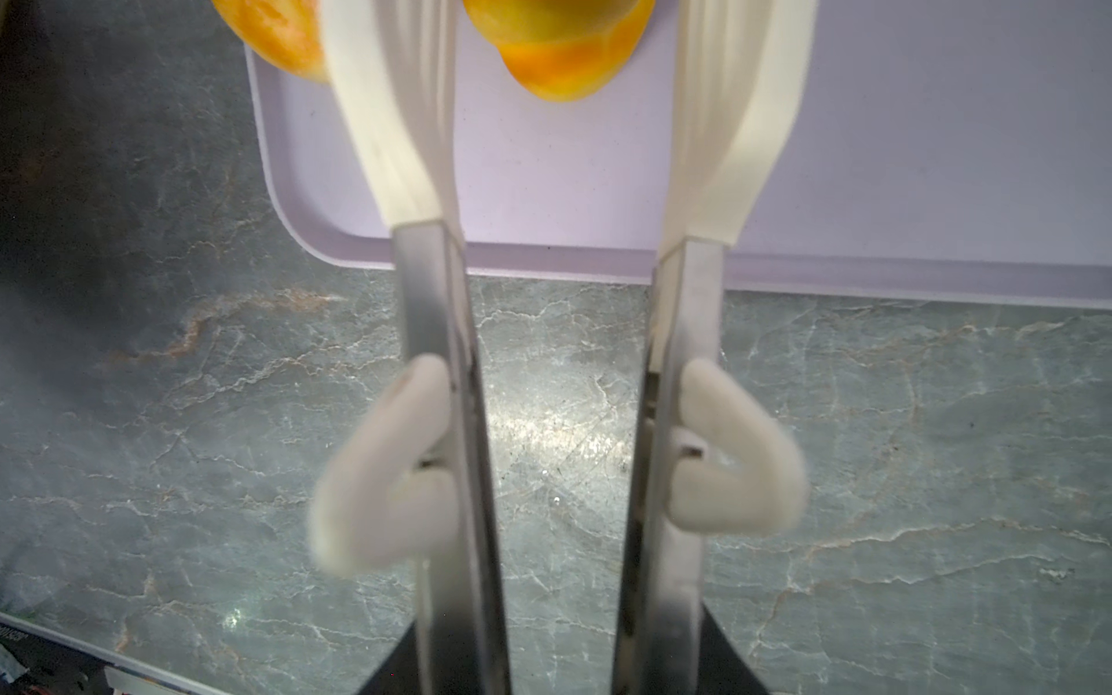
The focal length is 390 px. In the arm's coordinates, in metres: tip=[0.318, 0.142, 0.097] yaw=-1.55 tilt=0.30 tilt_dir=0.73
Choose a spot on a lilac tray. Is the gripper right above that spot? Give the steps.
Lilac tray: at (940, 189)
Going straight down, the gripper lands at: (595, 406)
Gap right in the picture ≈ 0.115 m
Gap up in the picture ≈ 0.085 m
Picture right, in the arm's axes = (cos(yaw), sin(yaw)) = (cos(-1.55), sin(-1.55)) = (0.021, -1.000)
Picture up, in the arm's axes = (-sin(yaw), cos(yaw)) = (1.000, 0.021)
Move = gap right × picture right + gap up × picture up = 0.115 × (0.021, -1.000) + 0.085 × (1.000, 0.021) = (0.087, -0.113) m
New position = tip + move = (0.318, 0.142) + (0.087, -0.113) = (0.405, 0.029) m
Distance to move = √(0.087² + (-0.113)²) = 0.143 m
Lined up (within 0.02 m)? 0.143 ≥ 0.02, so no
